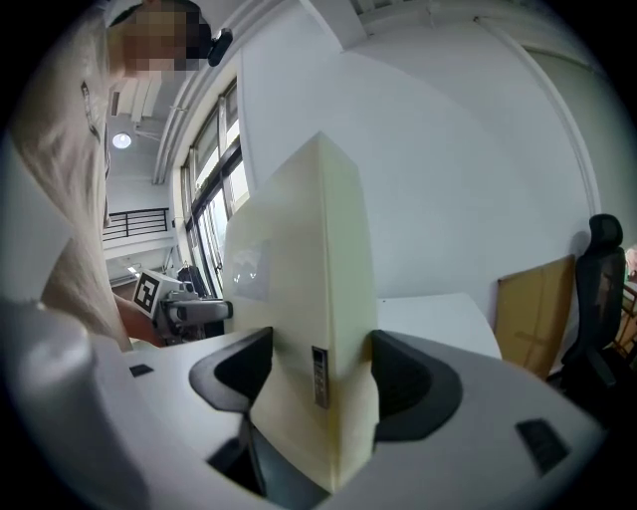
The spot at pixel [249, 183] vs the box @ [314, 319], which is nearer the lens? the box @ [314, 319]
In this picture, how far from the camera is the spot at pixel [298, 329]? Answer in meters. approx. 0.106 meters
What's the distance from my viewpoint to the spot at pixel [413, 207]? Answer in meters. approx. 0.618 meters
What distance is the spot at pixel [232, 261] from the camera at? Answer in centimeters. approx. 18.8 centimeters
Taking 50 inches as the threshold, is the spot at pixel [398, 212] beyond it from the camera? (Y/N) N
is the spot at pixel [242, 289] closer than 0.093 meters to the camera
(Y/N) N
